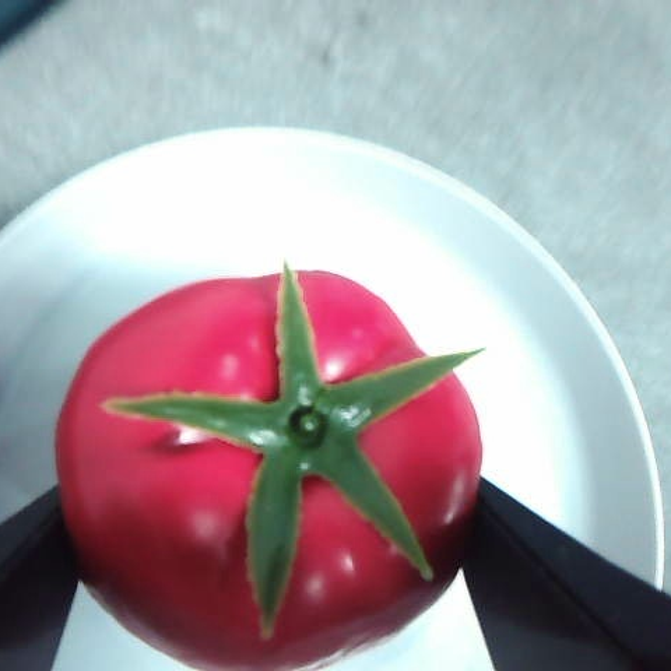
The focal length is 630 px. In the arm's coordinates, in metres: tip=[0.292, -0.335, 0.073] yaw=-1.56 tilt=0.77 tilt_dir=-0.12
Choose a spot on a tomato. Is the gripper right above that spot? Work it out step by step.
Tomato: pixel (263, 475)
Spot straight below the gripper: (278, 488)
Error right in the picture ≈ -0.005 m
Error up in the picture ≈ -0.001 m
Picture right, in the arm's axes = (cos(yaw), sin(yaw)) = (cos(-1.56), sin(-1.56)) = (0.011, -1.000)
Picture up, in the arm's axes = (-sin(yaw), cos(yaw)) = (1.000, 0.011)
Move = error right · picture right + error up · picture up = -0.005 · (0.011, -1.000) + (-0.001) · (1.000, 0.011) = (-0.001, 0.005) m
Goal = tip + move = (0.292, -0.335) + (-0.001, 0.005) = (0.291, -0.330) m
Distance to move = √((-0.001)² + 0.005²) = 0.005 m
Lined up (within 0.02 m)? 0.005 < 0.02, so yes
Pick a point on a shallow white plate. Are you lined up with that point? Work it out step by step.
Shallow white plate: pixel (235, 210)
Spot straight below the gripper: (278, 488)
Error right in the picture ≈ -0.008 m
Error up in the picture ≈ 0.087 m
Picture right, in the arm's axes = (cos(yaw), sin(yaw)) = (cos(-1.56), sin(-1.56)) = (0.011, -1.000)
Picture up, in the arm's axes = (-sin(yaw), cos(yaw)) = (1.000, 0.011)
Move = error right · picture right + error up · picture up = -0.008 · (0.011, -1.000) + 0.087 · (1.000, 0.011) = (0.087, 0.009) m
Goal = tip + move = (0.292, -0.335) + (0.087, 0.009) = (0.379, -0.326) m
Distance to move = √(0.087² + 0.009²) = 0.087 m
Lined up (within 0.02 m)? 0.087 ≥ 0.02, so no
